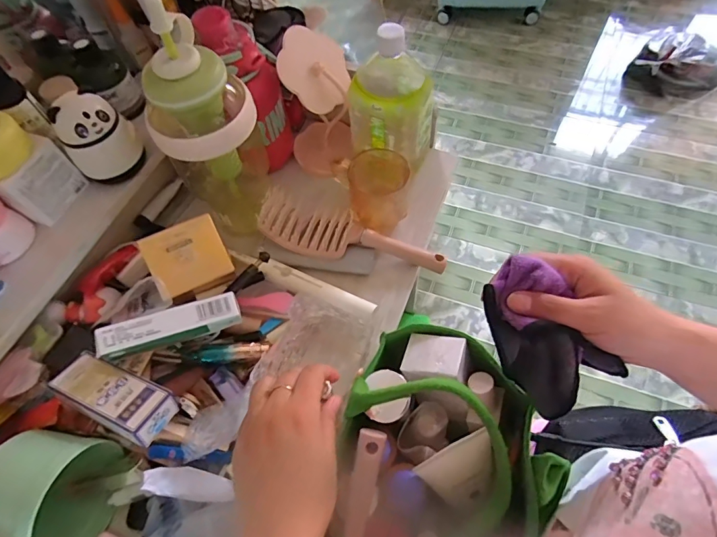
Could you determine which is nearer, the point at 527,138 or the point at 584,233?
the point at 584,233

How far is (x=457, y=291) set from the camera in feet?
3.98

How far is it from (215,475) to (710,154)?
1718mm

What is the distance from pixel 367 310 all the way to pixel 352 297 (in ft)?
0.08

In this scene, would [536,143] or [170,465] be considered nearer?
[170,465]

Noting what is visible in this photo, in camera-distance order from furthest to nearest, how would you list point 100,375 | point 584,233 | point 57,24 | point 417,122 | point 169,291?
1. point 584,233
2. point 57,24
3. point 417,122
4. point 169,291
5. point 100,375

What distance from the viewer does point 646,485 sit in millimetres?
231

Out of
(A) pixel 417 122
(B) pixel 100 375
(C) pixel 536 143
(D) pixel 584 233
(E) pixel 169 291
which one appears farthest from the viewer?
(C) pixel 536 143

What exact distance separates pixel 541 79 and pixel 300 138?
133.0cm

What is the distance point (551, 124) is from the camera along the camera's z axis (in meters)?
1.50

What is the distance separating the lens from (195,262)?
478mm

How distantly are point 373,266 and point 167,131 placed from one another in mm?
273

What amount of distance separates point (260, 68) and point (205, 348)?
33.3 cm

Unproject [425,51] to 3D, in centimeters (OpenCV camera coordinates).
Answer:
(26.7, -86.8, 175.0)

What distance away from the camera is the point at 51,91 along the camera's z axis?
0.50 metres

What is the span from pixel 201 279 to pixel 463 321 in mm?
821

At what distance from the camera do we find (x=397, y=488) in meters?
0.39

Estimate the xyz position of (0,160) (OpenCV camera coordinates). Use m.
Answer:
(-0.354, -0.107, 0.433)

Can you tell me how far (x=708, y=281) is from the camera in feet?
3.92

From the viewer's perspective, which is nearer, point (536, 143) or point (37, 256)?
point (37, 256)

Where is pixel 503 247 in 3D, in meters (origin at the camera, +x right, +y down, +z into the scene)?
(0.421, -0.060, 1.273)

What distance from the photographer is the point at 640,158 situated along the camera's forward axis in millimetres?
1410

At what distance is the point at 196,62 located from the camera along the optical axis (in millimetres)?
412
